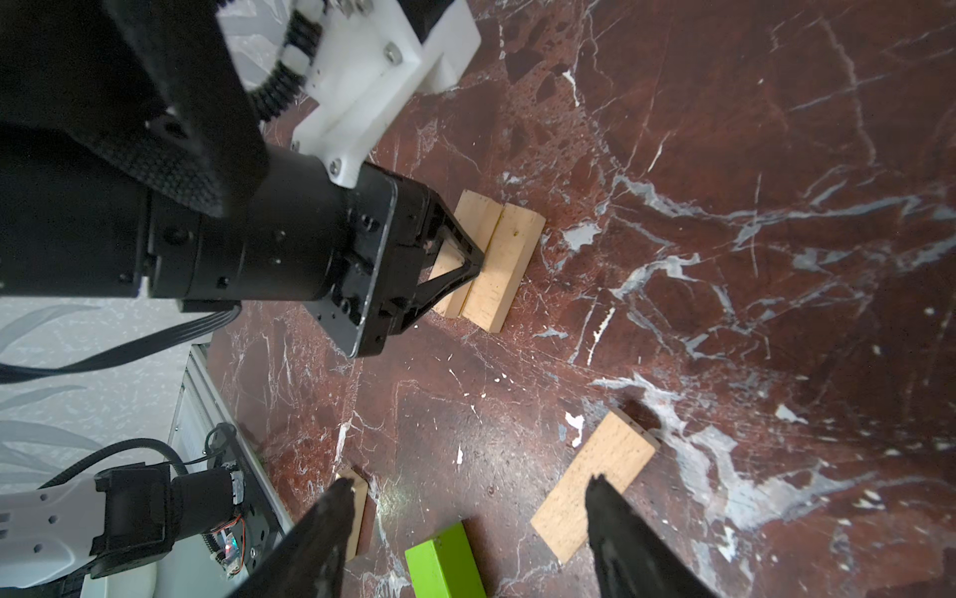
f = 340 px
Q1. Moving a pointer rightward across the image, is the loose plank @ (605, 445) reached after the lime-green brick @ (444, 564)?
A1. yes

Q2. Is the loose plank @ (605, 445) inside a full-height crop that spans from the image's left edge to the gripper?
A2. no

Q3. Once the picture is rotated 180 degrees, which would have the larger top-origin y pixel value, the lime-green brick @ (444, 564) or the loose plank @ (605, 445)?
A3. the loose plank

